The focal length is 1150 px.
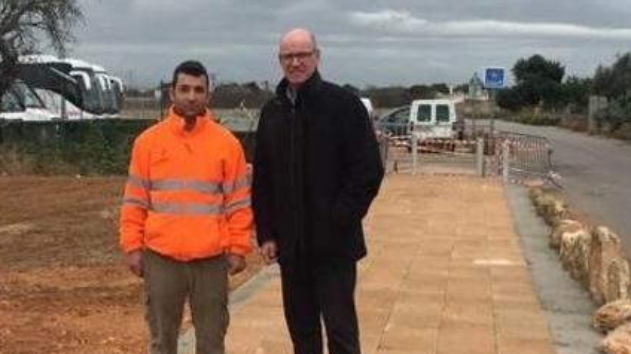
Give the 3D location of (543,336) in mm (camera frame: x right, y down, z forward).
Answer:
(1517, 1068, 7890)

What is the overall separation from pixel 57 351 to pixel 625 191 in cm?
1815

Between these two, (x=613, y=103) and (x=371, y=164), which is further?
(x=613, y=103)

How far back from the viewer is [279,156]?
519 cm

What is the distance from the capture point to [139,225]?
5.27 m

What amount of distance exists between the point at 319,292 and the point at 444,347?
2.46m

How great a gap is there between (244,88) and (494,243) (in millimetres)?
29790

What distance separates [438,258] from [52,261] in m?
3.93

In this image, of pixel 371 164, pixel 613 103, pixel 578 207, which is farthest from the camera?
pixel 613 103

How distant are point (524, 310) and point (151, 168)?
4.52 meters

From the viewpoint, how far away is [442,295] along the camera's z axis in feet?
31.2

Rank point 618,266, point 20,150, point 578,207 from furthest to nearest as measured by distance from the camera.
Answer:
point 20,150, point 578,207, point 618,266

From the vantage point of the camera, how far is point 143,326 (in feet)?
26.0

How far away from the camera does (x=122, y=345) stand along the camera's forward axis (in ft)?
23.9

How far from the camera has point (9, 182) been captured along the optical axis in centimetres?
2269

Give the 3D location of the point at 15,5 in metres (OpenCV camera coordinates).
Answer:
(-7.08, -4.07, 26.81)

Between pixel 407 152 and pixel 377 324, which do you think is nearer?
pixel 377 324

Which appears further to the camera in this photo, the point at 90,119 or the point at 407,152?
the point at 407,152

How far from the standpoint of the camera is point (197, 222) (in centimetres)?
517

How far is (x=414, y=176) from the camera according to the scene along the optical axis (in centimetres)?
2502

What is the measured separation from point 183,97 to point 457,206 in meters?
13.4

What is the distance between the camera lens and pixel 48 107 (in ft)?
107

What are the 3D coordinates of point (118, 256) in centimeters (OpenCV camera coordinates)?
(-205, 83, 1190)
